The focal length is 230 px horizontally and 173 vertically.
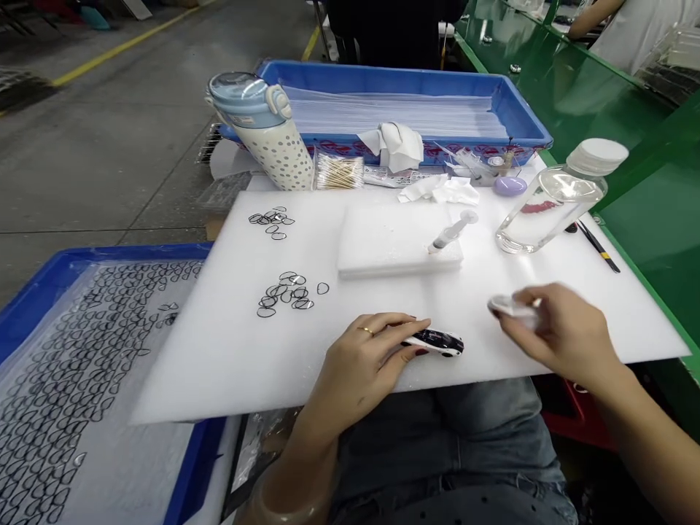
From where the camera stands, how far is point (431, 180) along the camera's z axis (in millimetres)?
357

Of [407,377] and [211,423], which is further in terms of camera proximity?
[211,423]

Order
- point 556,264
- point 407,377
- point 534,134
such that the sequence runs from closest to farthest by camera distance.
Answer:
1. point 407,377
2. point 556,264
3. point 534,134

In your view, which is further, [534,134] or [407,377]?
[534,134]

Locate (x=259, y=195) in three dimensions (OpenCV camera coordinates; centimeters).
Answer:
(-13.2, -14.2, 43.6)

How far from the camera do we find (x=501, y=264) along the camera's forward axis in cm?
27.5

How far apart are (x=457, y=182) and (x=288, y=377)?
0.41 meters

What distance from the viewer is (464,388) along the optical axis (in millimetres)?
311

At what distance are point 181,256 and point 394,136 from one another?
23.07 inches

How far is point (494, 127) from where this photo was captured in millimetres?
461

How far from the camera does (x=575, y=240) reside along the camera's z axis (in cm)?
26.7

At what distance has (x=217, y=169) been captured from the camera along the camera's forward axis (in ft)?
1.81

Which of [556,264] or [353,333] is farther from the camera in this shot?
[556,264]

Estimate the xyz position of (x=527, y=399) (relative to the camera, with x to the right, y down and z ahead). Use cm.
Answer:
(26.3, 28.1, 28.9)

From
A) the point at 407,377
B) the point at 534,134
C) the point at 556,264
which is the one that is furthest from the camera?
the point at 534,134

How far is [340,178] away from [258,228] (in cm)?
16.6

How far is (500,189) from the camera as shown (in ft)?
1.11

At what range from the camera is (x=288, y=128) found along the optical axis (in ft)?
1.15

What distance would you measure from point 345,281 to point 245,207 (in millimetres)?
232

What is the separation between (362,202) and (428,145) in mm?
181

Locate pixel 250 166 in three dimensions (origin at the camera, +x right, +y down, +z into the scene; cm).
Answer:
(-17.1, -23.6, 51.4)

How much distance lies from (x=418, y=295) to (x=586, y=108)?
2026 mm

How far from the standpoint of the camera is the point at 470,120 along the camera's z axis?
49.4 centimetres
